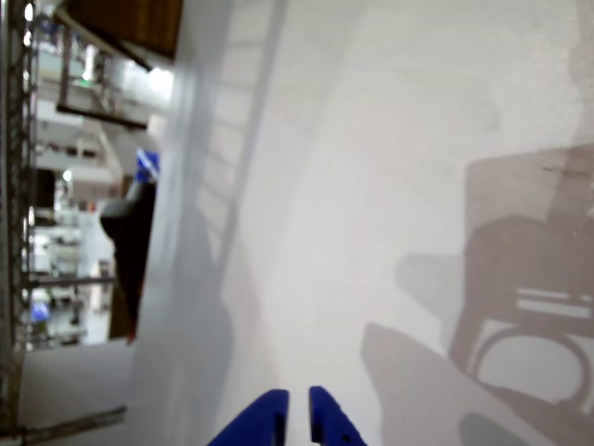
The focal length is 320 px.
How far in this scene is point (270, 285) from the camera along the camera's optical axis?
23.4 centimetres

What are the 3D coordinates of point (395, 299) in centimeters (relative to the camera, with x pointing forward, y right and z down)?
(14.7, 4.6, 3.3)

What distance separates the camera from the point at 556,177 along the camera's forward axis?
9.7 cm

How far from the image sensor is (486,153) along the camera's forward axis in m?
0.113

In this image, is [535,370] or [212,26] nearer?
[535,370]

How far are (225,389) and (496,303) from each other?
27.1cm

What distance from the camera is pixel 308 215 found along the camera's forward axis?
19.5cm

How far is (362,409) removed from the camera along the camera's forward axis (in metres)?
0.167

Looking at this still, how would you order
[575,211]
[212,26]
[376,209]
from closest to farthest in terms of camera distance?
[575,211]
[376,209]
[212,26]

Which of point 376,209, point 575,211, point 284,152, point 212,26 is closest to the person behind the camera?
point 575,211

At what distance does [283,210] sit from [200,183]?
6.15 inches

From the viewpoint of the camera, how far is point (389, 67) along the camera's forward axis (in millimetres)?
143

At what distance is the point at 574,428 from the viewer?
9.5 centimetres

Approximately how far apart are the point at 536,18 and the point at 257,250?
20.0cm

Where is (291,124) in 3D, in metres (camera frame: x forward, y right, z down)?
(0.204, -0.002, -0.065)

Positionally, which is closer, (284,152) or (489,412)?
(489,412)

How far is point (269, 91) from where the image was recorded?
0.223m

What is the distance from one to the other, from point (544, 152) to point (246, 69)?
21.5 cm

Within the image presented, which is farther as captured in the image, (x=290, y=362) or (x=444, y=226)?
(x=290, y=362)

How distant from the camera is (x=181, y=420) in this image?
43.7cm

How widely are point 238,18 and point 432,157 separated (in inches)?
8.34

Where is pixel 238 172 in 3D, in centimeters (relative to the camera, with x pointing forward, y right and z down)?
(26.7, -4.7, -4.6)

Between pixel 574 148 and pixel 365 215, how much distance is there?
8.3cm
